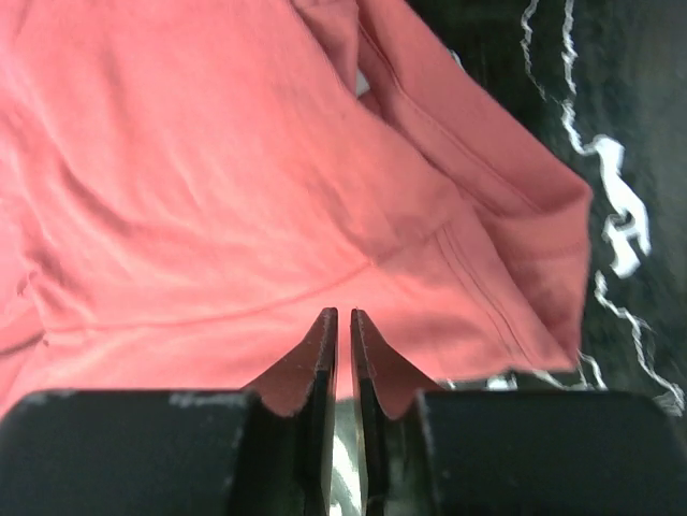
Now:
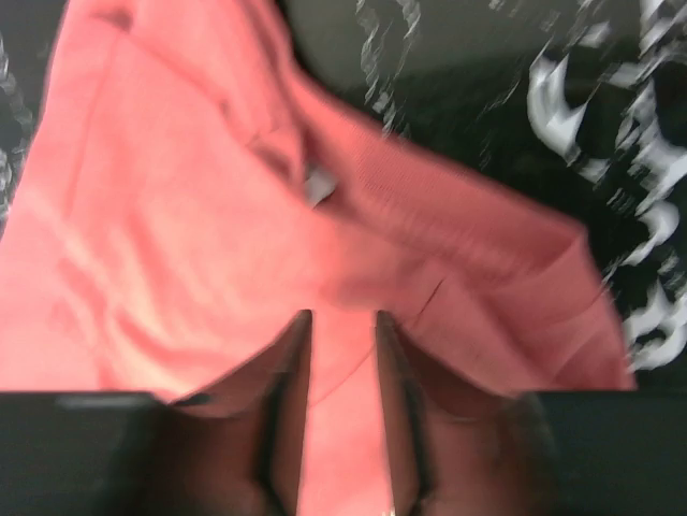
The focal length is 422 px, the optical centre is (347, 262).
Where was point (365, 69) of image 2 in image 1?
out of view
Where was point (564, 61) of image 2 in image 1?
out of view
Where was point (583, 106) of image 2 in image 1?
out of view
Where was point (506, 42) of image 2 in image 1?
out of view
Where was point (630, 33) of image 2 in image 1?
out of view
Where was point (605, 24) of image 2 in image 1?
out of view
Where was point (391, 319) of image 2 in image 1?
on the gripper
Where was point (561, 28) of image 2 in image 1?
out of view
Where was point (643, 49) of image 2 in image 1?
out of view
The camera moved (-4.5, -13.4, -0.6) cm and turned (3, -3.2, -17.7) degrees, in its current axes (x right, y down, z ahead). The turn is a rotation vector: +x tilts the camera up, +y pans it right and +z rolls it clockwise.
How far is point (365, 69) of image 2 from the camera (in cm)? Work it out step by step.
Match in image 1: out of view, so can't triangulate
Depth by eye ~ 14.1 cm
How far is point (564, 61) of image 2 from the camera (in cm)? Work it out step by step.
Match in image 1: out of view, so can't triangulate
Depth by eye ~ 11.8 cm
